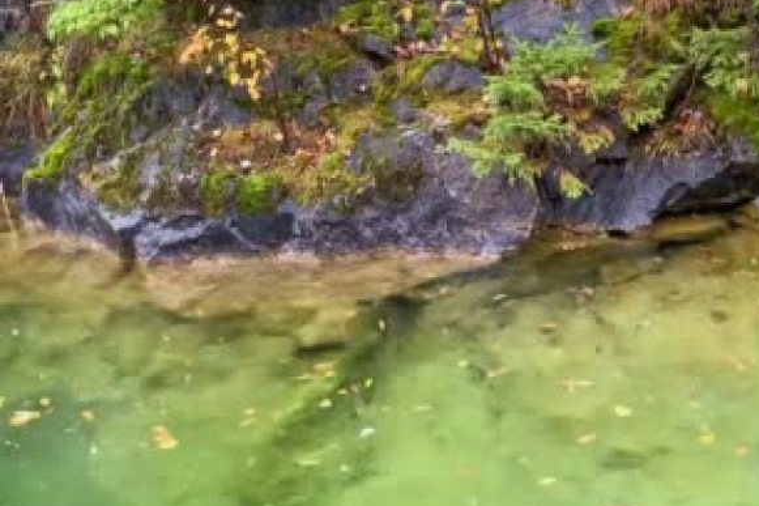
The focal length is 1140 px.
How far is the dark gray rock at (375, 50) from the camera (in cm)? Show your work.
Endpoints: (360, 37), (393, 62)
True size ≈ 33.8 cm
Size in pixels = √((393 − 360)² + (62 − 37)²) = 41 px
Distance from the camera = focal length × true size / size in pixels = 1140 × 33.8 / 41 = 939.8 cm
